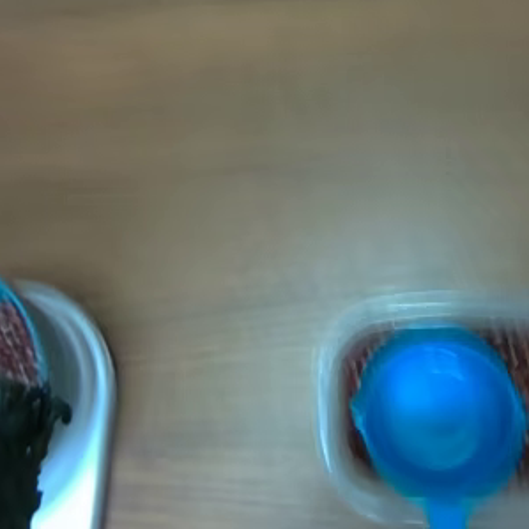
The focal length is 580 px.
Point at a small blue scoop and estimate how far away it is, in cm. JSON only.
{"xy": [437, 407], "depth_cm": 33.8}
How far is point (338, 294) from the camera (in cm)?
41.3
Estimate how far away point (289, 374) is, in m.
0.400
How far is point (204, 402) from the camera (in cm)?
40.0
